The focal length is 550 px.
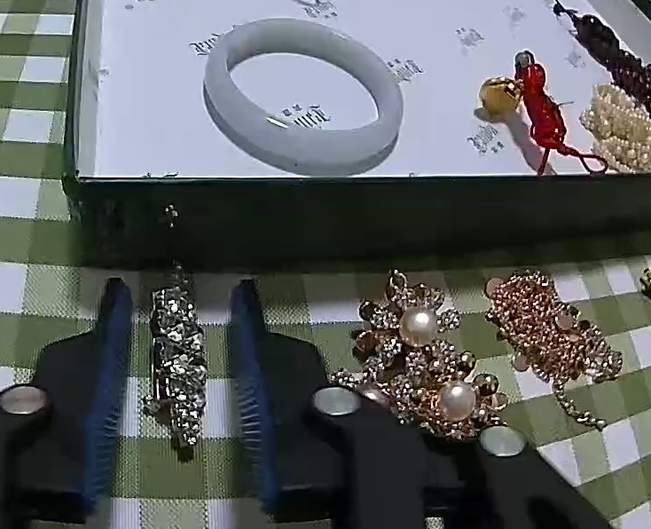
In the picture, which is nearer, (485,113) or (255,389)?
(255,389)

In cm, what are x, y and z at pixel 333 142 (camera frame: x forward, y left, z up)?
(16.8, -0.3, 3.7)

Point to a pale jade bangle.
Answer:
(301, 107)

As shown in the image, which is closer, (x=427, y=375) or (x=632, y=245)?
(x=427, y=375)

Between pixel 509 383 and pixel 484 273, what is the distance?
1.40 inches

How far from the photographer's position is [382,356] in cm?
12.6

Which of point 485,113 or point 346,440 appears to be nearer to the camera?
point 346,440

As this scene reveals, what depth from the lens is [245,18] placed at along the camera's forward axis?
0.661ft

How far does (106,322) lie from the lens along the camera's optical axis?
0.325 ft

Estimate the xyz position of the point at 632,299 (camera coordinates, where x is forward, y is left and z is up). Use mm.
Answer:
(179, -115, -18)

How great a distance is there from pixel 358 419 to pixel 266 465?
0.050 feet

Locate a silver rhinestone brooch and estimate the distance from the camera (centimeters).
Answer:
(176, 362), 11.8 centimeters

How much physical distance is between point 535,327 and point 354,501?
104 mm

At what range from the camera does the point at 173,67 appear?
0.572 feet

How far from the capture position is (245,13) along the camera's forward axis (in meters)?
0.203

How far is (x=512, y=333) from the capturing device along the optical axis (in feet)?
0.505

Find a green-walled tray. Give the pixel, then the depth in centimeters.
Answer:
(359, 211), 12.8 centimeters

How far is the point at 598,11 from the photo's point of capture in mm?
322

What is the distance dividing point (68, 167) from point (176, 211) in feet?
0.082

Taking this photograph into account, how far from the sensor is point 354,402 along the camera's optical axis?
85 millimetres
